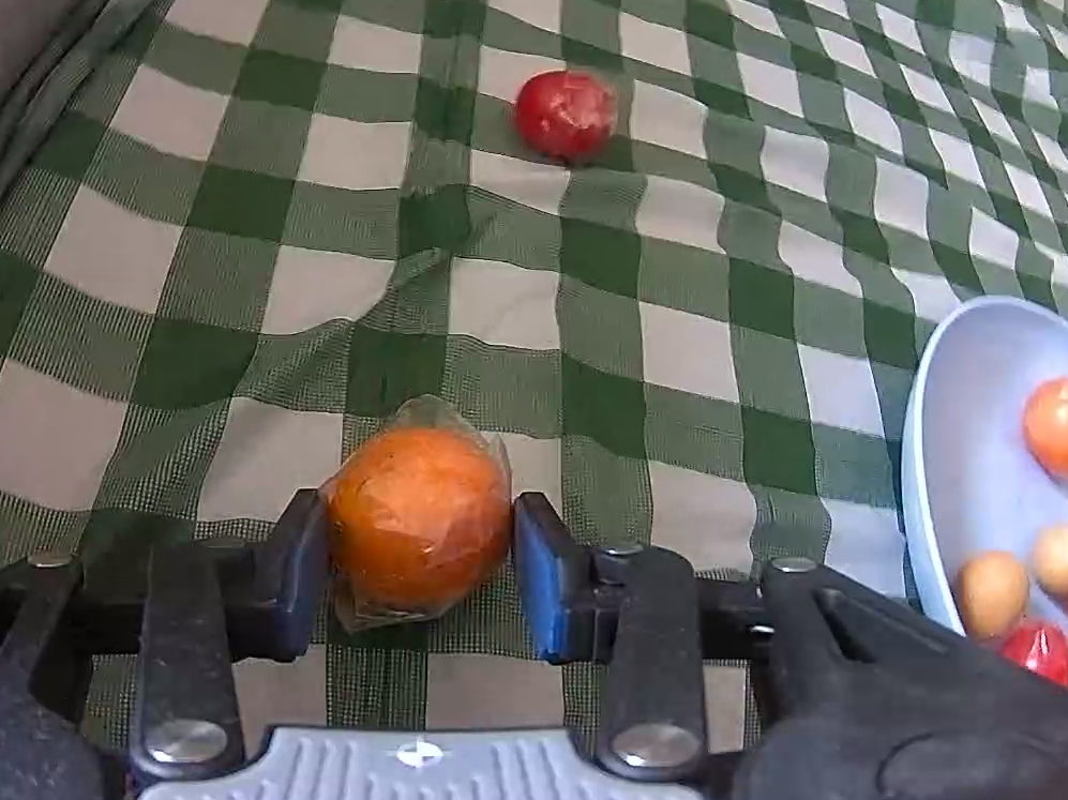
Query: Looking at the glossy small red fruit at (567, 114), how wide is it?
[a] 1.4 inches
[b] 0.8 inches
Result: a
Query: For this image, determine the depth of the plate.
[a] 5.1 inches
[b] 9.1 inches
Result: b
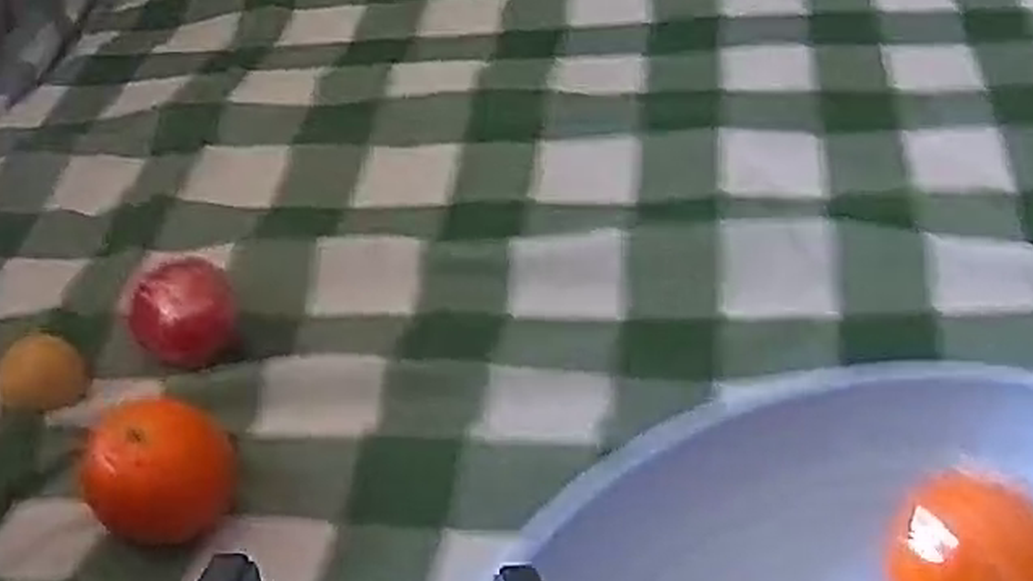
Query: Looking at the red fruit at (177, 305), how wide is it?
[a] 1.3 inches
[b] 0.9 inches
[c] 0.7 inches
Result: a
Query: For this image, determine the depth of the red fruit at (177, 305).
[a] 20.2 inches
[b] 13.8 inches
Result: b
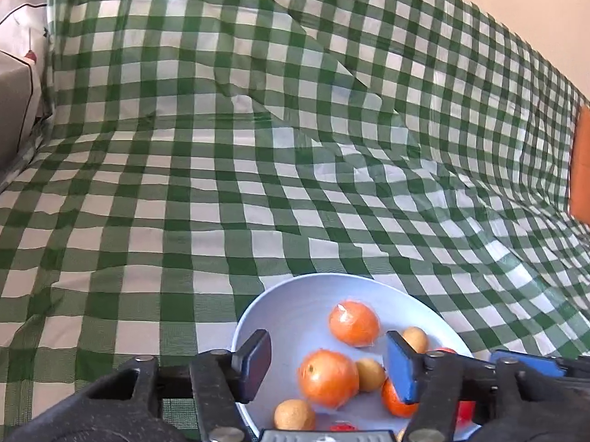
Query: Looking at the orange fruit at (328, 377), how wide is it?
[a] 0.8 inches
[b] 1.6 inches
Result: b
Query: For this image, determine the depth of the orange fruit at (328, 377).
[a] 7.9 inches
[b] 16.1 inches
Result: a
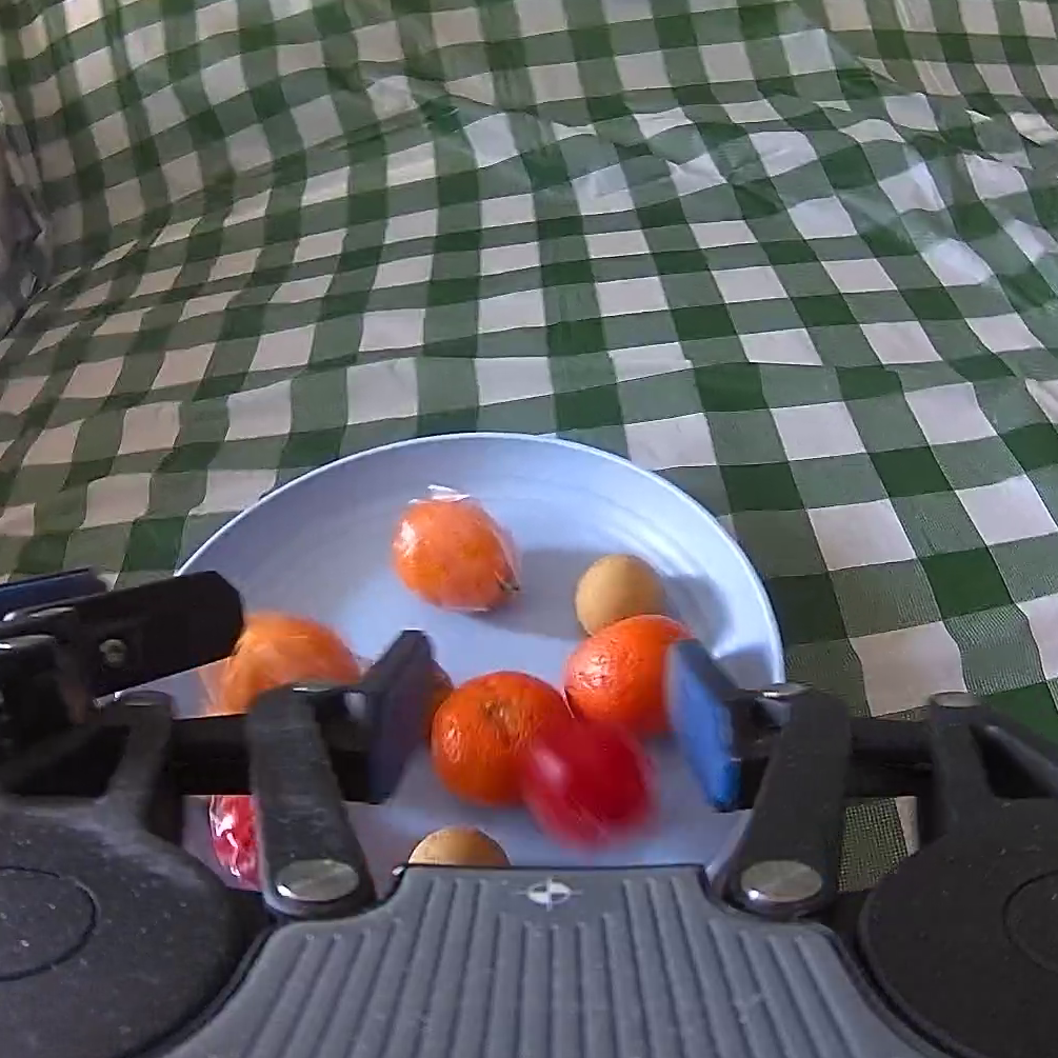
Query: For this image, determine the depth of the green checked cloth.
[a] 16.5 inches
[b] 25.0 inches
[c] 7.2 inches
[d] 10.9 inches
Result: a
